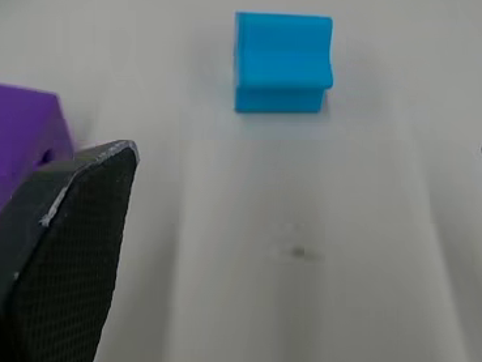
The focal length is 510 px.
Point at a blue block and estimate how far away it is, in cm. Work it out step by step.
Pixel: (282, 62)
Edges: (284, 15), (284, 113)
Apparent size = 113 - 15 = 98 px
Real size ~ 3.1 cm
Distance from the camera = focal length * real size / apparent size = 510 * 3.1 / 98 = 16.1 cm
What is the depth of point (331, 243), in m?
0.136
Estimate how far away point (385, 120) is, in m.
0.166
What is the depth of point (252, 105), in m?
0.162
